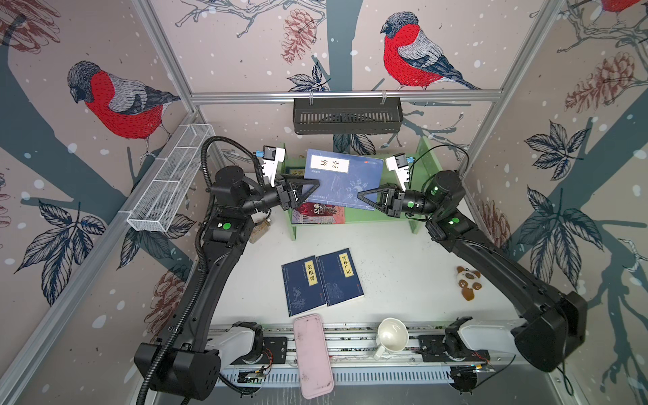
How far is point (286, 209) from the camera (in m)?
0.558
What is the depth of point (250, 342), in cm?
62.3
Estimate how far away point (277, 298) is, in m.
0.848
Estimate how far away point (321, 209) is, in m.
0.926
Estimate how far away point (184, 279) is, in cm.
93.1
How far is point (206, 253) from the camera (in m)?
0.462
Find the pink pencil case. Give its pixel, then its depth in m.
(311, 346), 0.731 m
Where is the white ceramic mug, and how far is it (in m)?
(392, 335), 0.759 m
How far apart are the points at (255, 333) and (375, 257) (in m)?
0.486
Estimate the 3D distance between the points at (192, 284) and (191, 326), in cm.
6.8
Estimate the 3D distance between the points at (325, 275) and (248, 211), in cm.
45.8
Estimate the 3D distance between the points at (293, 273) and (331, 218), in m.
0.242
